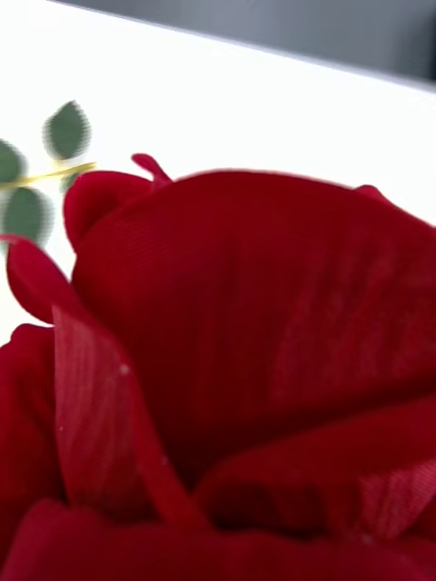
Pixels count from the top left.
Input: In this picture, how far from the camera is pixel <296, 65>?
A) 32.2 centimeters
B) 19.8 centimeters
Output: A
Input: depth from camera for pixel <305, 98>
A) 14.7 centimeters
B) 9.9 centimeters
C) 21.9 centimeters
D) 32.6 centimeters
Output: D
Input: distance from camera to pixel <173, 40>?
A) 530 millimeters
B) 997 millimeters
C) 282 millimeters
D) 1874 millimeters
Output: C
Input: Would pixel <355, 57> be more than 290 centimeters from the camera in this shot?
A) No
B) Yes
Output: A
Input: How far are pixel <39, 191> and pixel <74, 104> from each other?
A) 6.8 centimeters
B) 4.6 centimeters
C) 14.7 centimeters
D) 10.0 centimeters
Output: A
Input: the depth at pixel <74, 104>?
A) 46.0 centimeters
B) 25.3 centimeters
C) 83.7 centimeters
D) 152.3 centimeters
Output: B
